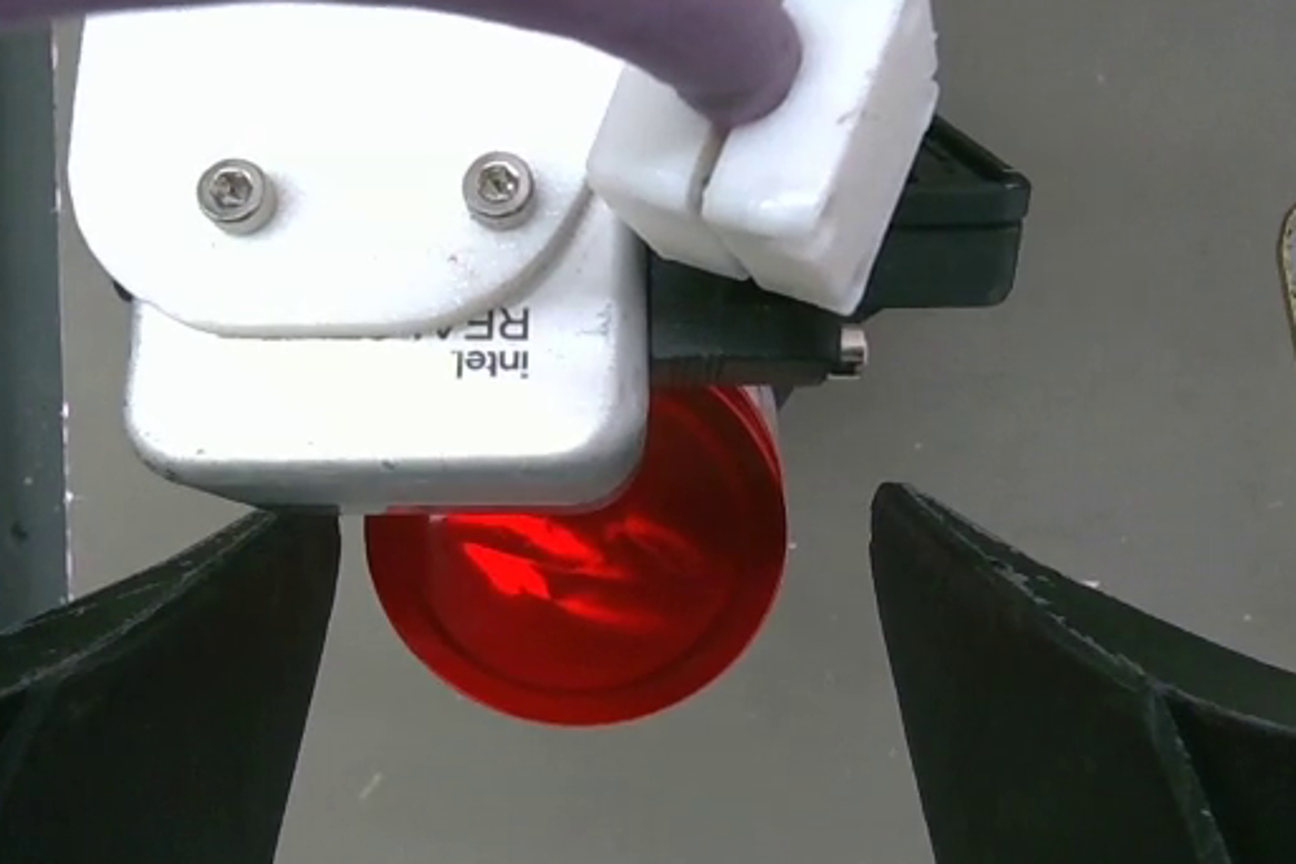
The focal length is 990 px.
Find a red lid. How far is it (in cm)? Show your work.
Location: (592, 617)
Edge pixels: (421, 655), (781, 496)
Size in the image = sqrt((781 - 421)^2 + (655 - 496)^2) = 394 px
Real size: about 5.9 cm
Depth = focal length * real size / size in the image = 990 * 5.9 / 394 = 14.8 cm
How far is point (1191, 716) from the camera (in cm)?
7.1
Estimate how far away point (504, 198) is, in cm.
7.3
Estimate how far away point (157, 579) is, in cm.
10.6
